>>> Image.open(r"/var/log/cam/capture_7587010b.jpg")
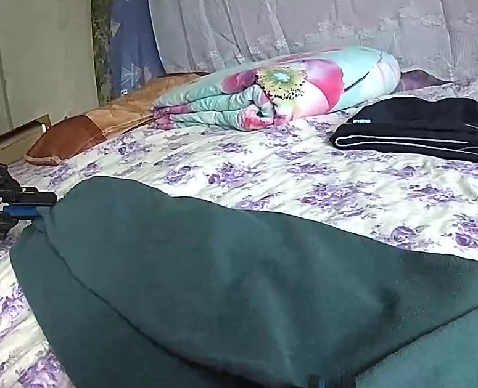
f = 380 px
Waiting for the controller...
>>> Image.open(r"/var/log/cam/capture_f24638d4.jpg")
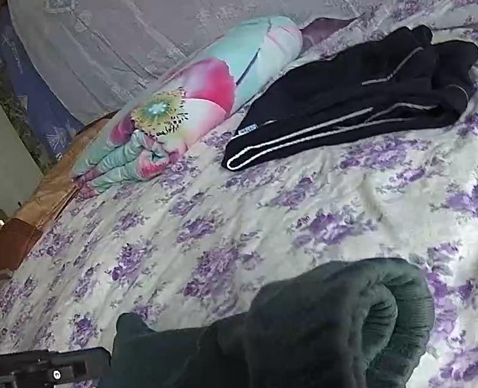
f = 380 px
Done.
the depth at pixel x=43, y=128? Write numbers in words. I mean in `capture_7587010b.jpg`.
one hundred sixty-nine centimetres
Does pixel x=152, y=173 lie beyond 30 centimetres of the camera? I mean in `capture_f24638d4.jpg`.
yep
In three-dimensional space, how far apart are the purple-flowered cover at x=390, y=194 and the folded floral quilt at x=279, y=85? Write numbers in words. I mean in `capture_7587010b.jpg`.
thirty-six centimetres
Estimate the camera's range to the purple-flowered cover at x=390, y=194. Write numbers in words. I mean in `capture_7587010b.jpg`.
thirty-four centimetres
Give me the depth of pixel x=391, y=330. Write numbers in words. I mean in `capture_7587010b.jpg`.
fifteen centimetres
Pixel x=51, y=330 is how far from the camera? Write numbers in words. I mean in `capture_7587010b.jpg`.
twenty-three centimetres
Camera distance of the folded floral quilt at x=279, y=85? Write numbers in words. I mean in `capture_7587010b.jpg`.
sixty-three centimetres
